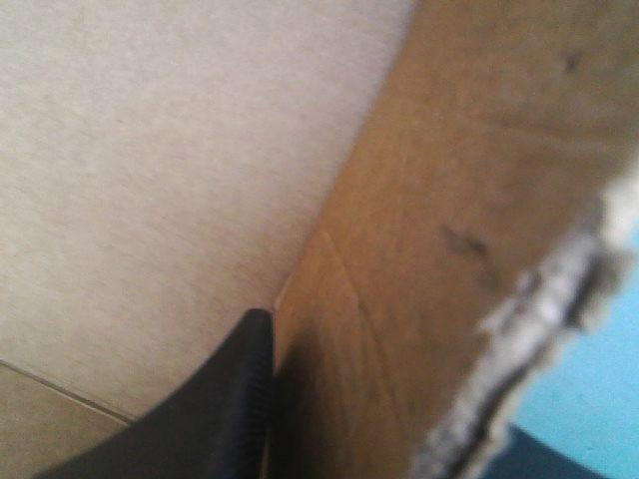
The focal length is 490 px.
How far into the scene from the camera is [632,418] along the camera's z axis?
6.14 inches

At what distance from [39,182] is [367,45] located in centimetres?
11.2

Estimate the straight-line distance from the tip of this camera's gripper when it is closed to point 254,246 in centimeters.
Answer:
4.7

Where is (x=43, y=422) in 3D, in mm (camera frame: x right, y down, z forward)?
(-96, 72, 173)

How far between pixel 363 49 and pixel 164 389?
128 mm

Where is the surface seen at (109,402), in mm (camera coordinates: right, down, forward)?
(-72, 64, 172)

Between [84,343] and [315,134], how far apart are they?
0.105 m

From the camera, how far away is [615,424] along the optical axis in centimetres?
15.7

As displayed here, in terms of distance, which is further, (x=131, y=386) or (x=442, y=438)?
(x=131, y=386)

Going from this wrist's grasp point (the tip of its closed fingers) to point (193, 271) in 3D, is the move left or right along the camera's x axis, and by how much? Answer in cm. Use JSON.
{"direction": "left", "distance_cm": 4.2}

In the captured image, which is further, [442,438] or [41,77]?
[41,77]

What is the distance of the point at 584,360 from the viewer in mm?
154

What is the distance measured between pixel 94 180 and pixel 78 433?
0.292 feet

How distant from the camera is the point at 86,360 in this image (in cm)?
17.0

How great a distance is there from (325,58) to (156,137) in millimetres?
58

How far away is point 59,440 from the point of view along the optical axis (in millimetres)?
173

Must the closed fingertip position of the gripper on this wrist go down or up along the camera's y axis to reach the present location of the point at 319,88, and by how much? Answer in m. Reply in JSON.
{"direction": "up", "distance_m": 0.070}

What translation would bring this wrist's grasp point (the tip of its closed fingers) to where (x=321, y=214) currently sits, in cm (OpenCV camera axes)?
(0.0, -3.3, 2.9)

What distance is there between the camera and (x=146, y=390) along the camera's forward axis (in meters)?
0.169

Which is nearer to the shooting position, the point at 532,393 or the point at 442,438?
the point at 442,438

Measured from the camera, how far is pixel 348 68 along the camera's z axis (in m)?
0.145

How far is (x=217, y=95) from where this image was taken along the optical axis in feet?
0.492

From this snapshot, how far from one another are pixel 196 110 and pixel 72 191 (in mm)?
49

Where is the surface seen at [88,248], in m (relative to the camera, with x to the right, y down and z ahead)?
(-0.075, 0.011, 0.162)

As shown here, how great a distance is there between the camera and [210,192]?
15.5 centimetres
